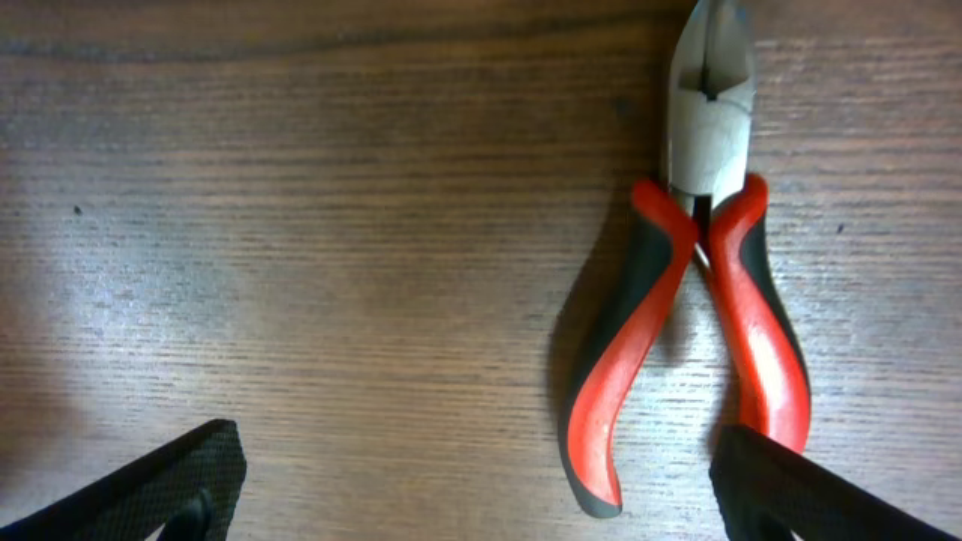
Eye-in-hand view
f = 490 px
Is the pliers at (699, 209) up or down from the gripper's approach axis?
You'd move up.
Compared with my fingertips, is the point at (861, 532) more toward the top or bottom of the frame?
The point at (861, 532) is nearer the bottom of the frame than the fingertips.
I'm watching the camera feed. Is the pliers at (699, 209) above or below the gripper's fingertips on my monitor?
The pliers at (699, 209) appears above the gripper's fingertips in the image.
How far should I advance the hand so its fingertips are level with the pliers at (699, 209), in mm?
Roughly 8 millimetres ahead of the tips.
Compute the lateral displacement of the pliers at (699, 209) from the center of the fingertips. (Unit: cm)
Around 3.8 centimetres to the right.
